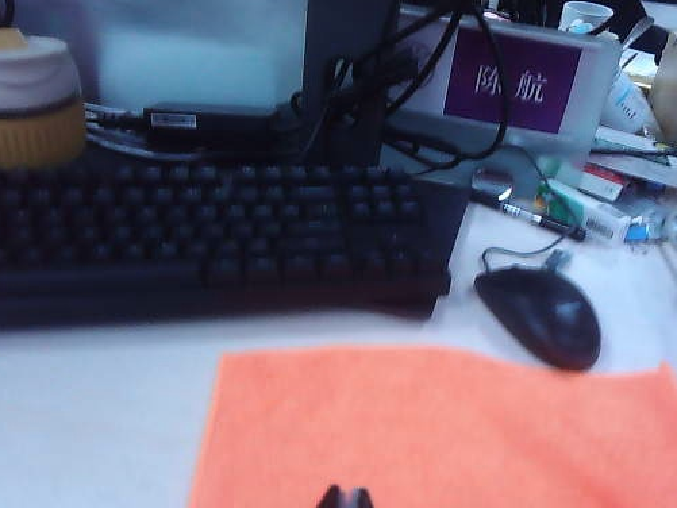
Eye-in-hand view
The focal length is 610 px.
- A caption banner slides in from one edge of the photo. From which edge, top or bottom, must it come to cover the orange rag before the black mouse?
Options: top | bottom
- bottom
- If I flick the orange rag sideways toward whichever left-or-right border of the image is farthest, does it go right or left?
Options: right | left
- left
- Measuring sideways from the orange rag, which edge of the frame, left or right, could a ruler reach only in the longest distance?
Options: left | right
- left
